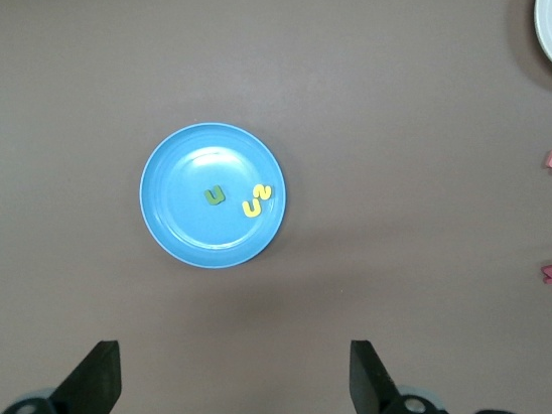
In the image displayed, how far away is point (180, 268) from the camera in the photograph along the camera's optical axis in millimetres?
561

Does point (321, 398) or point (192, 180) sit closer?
point (192, 180)

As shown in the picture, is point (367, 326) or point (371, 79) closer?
point (371, 79)

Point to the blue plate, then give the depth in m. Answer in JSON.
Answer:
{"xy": [177, 223], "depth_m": 0.545}

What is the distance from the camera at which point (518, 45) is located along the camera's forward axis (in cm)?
52.9

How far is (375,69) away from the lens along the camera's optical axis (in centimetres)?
52.9

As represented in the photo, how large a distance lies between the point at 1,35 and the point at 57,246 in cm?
30.2

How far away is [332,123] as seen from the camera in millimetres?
538

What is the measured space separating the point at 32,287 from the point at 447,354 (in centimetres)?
62.0

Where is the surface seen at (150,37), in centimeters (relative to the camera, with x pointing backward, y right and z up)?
(-51.9, -17.1, 23.1)

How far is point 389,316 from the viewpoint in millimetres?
574

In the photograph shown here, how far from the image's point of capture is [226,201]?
54.3 centimetres

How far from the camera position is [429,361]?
583mm

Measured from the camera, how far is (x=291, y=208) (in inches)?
21.71

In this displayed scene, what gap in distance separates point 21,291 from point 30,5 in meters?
0.406

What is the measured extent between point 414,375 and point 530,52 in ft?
1.572

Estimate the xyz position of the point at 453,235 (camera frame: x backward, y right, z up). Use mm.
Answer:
(-560, 251, -40)
